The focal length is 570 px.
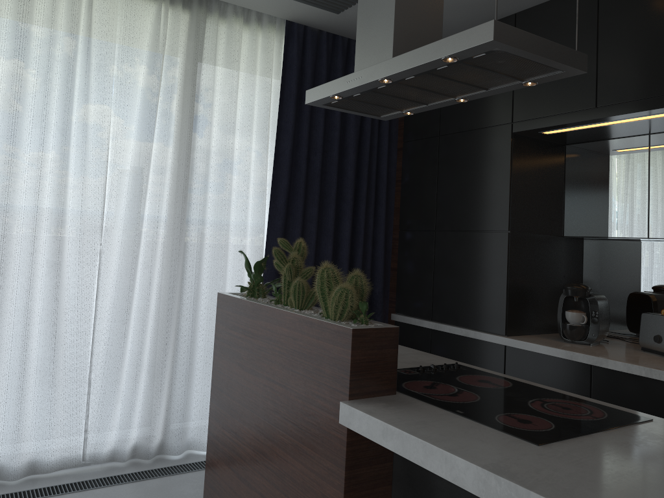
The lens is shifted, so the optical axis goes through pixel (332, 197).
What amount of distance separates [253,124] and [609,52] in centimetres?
195

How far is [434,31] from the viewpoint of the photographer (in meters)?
2.27

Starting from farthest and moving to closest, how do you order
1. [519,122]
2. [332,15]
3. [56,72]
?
[332,15] > [519,122] > [56,72]

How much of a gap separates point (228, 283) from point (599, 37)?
7.75 ft

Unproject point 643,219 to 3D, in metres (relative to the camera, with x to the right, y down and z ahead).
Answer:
(1.62, 0.11, 2.98)

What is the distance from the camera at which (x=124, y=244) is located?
3.03m

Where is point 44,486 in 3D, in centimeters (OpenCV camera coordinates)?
(-134, 135, 268)

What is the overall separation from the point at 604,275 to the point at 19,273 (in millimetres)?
3155

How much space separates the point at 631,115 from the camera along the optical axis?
263 cm

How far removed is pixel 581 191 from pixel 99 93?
271 centimetres

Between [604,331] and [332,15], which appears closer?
[604,331]

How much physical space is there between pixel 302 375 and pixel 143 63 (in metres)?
2.06

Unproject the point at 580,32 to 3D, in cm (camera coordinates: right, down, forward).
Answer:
(124, -82, 285)

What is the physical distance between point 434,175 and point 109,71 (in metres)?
1.99

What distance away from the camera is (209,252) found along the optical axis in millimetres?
3306

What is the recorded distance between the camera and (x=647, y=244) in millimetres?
3149

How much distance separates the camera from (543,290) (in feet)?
10.7

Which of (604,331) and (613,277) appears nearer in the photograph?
(604,331)

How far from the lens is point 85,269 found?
9.54 ft

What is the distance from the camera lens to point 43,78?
9.30 feet

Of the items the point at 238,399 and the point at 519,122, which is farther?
the point at 519,122

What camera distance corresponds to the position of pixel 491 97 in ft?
10.8

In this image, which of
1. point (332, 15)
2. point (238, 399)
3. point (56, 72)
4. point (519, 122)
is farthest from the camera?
point (332, 15)
